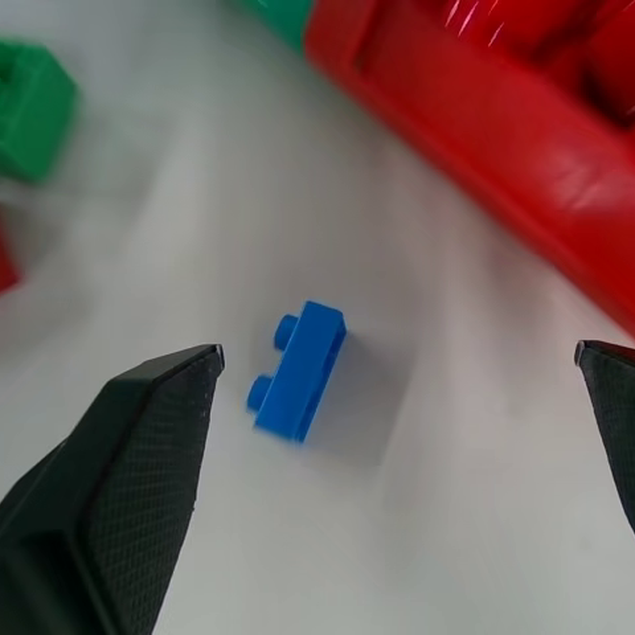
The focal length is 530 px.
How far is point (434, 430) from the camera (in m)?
0.130
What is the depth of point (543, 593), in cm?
11.2
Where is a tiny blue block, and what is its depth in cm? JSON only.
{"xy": [299, 369], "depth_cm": 12.5}
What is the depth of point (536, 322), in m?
0.138
